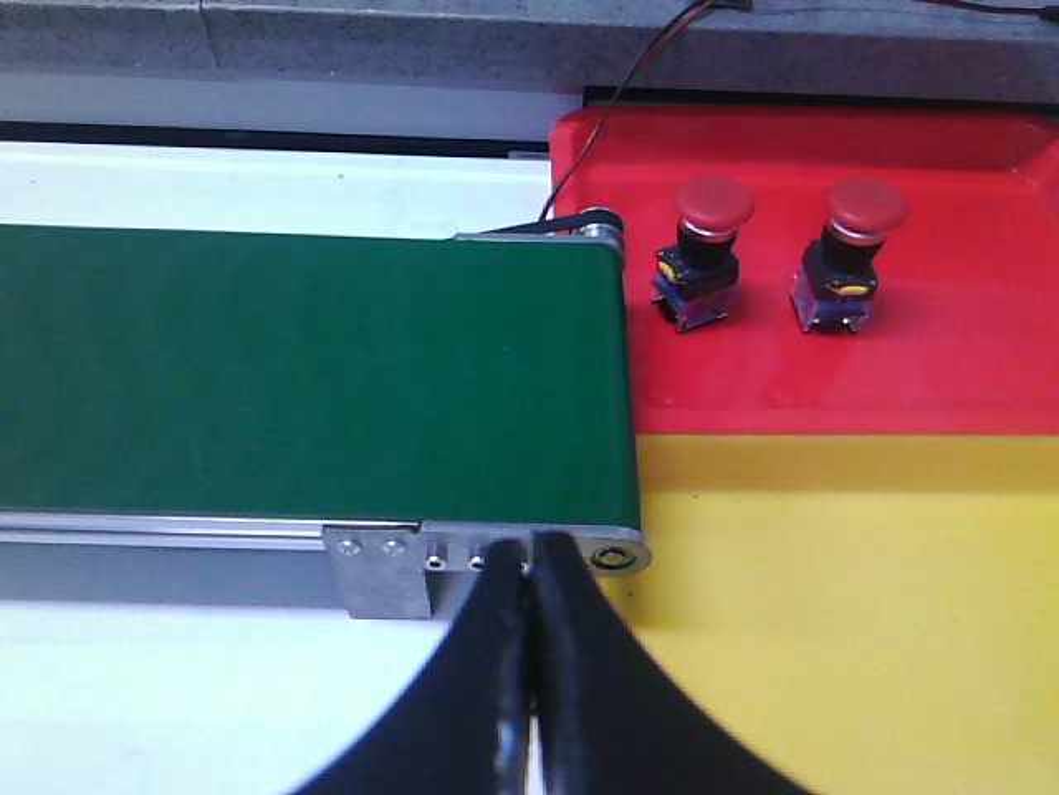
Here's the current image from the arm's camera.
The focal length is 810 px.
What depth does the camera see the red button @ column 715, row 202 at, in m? approximately 0.381 m
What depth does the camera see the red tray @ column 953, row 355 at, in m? approximately 0.424 m
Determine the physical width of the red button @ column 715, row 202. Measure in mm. approximately 35 mm
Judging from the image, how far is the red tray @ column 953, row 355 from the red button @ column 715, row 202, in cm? approximately 15.6 cm
